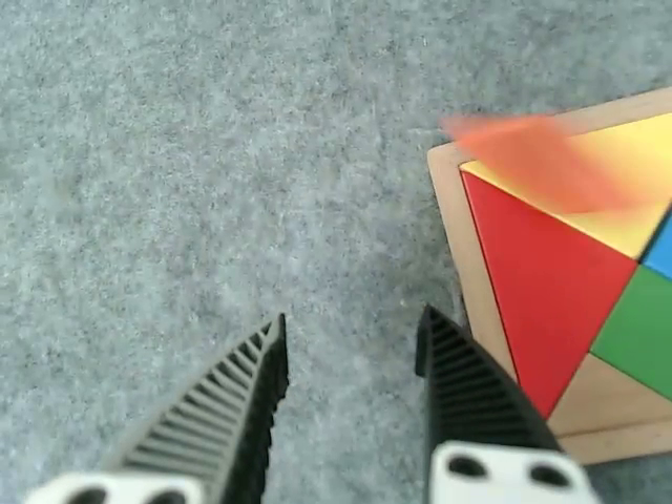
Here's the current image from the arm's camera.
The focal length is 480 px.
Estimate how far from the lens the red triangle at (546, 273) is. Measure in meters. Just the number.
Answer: 0.169
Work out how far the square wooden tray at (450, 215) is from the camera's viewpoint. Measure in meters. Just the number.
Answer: 0.178
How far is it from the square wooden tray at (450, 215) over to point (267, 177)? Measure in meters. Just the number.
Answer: 0.074
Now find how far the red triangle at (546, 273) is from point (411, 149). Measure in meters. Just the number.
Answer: 0.067
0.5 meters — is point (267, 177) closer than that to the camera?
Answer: yes
